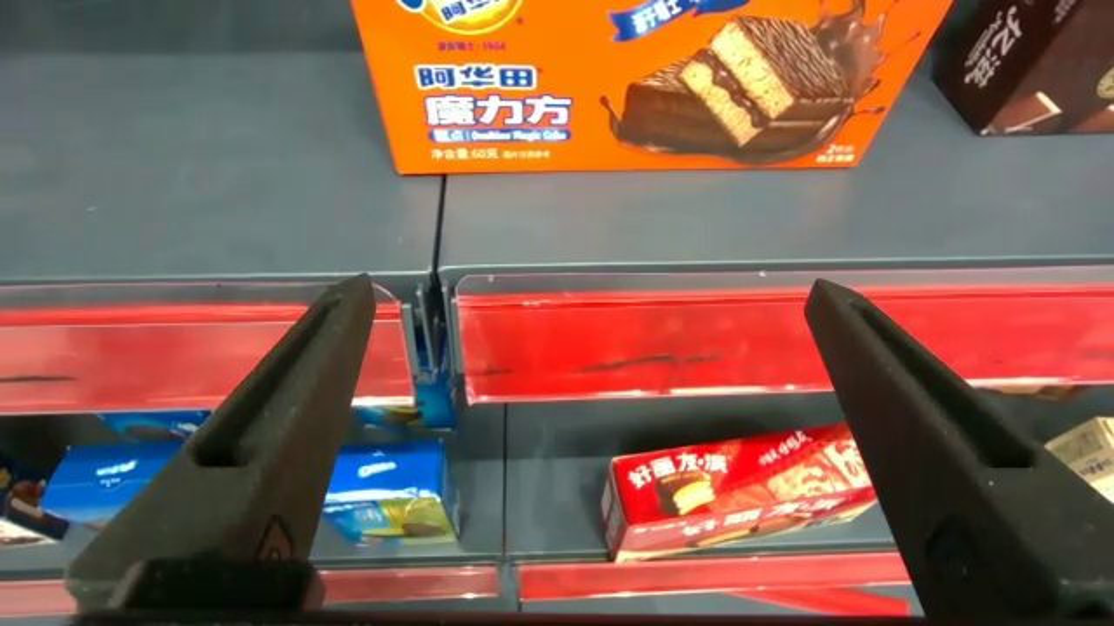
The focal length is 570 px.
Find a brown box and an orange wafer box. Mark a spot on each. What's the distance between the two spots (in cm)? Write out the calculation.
Brown box: at (1036, 63), depth ≈ 20.7 cm
Orange wafer box: at (644, 79), depth ≈ 18.7 cm
Gap across the image ≈ 14.7 cm
Depth gap = 20.7 - 18.7 = 2.0 cm
Distance = sqrt(gap across the image^2 + depth gap^2) = sqrt(14.7^2 + 2.0^2) = 14.8 cm
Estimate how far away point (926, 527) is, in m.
0.08
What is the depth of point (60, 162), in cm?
21.6
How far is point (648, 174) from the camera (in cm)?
21.6
